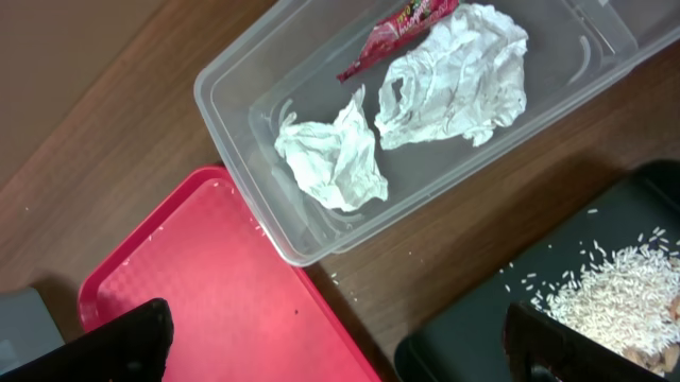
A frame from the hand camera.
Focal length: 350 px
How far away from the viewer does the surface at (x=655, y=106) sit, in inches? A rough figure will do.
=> 11 inches
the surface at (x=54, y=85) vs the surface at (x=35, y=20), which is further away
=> The surface at (x=54, y=85)
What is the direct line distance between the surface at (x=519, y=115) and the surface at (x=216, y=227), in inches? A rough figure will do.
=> 13 inches
